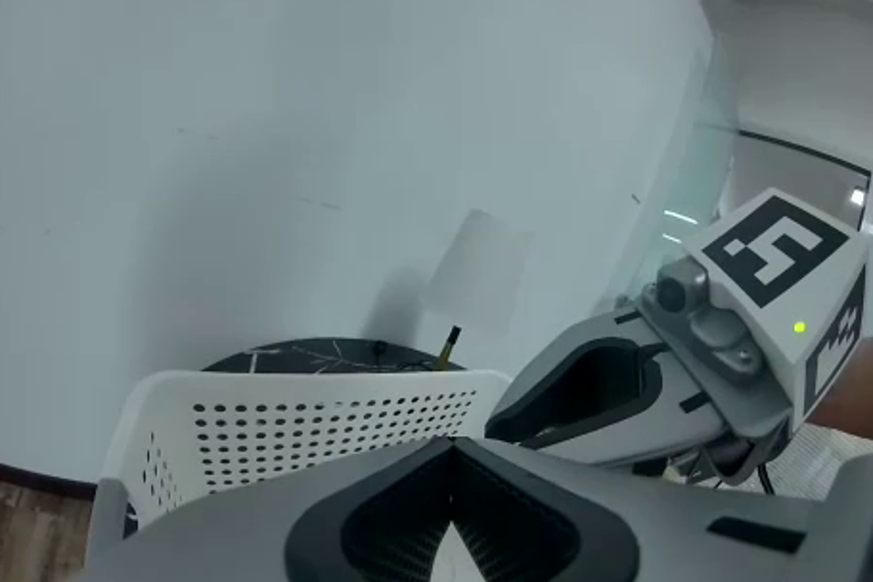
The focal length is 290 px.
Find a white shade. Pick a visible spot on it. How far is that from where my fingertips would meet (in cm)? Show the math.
Where the fingertips would meet: at (467, 427), depth ≈ 11.0 cm
White shade: at (475, 284), depth ≈ 43.1 cm
Ahead = object depth - fingertip depth = 43.1 - 11.0 = 32.1 cm
Right of the fingertips ≈ 3.4 cm
Down from the fingertips ≈ -6.9 cm
Distance = sqrt(ahead^2 + right^2 + down^2) = sqrt(32.1^2 + 3.4^2 + (-6.9)^2) = 33.0 cm
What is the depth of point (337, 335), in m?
0.65
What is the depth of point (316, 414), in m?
0.23
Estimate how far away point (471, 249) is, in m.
0.43
